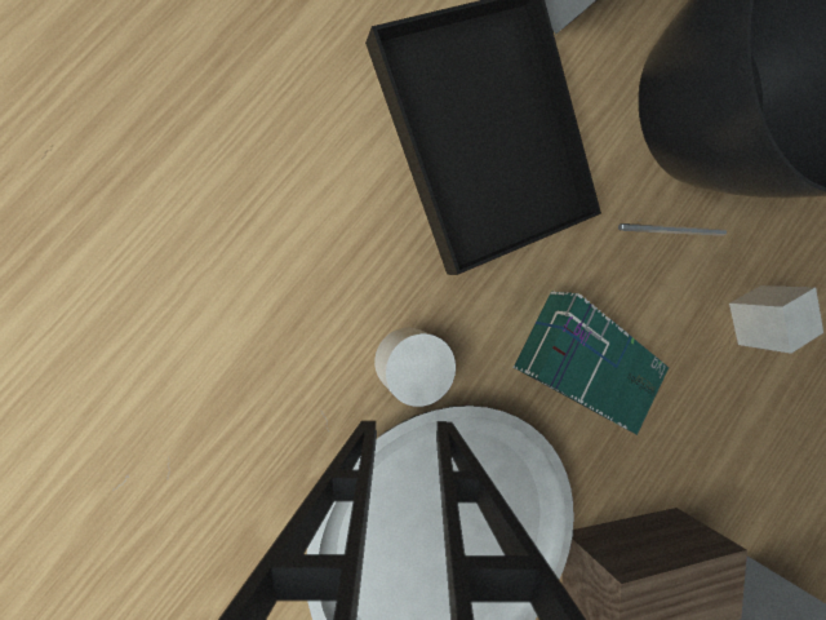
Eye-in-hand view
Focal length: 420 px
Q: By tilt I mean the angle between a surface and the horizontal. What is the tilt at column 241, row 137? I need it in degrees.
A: 0
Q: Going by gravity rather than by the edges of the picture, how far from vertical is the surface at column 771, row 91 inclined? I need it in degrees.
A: 23
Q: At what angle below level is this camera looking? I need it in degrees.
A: 72
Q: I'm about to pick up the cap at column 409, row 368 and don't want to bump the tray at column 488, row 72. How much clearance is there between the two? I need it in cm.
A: 2.9
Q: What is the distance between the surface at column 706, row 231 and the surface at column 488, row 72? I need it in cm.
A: 15.5
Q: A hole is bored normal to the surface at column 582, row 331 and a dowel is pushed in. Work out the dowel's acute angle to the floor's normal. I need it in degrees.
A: 13
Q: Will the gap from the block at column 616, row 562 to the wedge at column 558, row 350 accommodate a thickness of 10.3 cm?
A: Nope
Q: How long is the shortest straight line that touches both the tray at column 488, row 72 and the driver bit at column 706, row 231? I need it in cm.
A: 2.2
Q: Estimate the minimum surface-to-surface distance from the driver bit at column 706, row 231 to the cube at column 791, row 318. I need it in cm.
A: 4.1
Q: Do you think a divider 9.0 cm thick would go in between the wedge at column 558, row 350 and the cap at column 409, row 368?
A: Nope
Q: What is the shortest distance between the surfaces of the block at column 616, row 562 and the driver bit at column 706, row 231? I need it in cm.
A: 16.5
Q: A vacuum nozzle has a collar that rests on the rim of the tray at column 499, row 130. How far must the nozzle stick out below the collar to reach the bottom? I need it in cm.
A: 1.1
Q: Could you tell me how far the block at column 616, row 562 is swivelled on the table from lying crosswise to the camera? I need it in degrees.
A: 1
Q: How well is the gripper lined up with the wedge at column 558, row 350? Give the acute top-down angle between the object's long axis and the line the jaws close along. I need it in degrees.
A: 28
